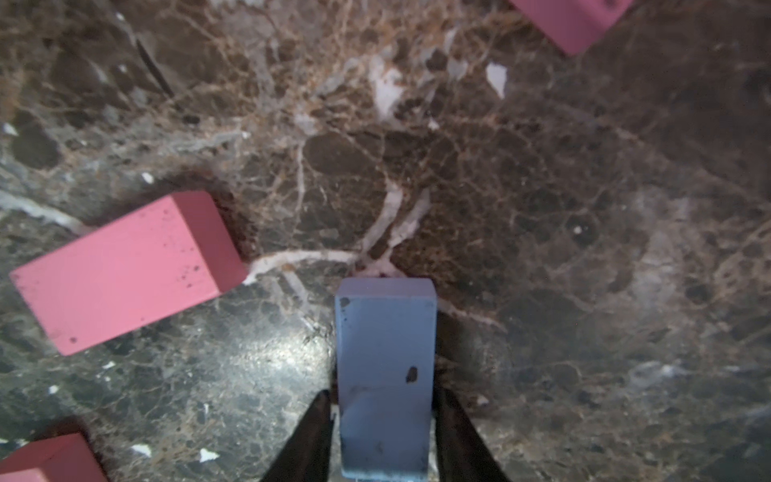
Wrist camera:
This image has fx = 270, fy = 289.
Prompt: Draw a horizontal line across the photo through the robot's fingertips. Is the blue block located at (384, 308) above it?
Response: Yes

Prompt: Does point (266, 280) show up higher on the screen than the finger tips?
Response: Yes

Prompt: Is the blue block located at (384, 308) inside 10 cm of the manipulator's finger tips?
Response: Yes

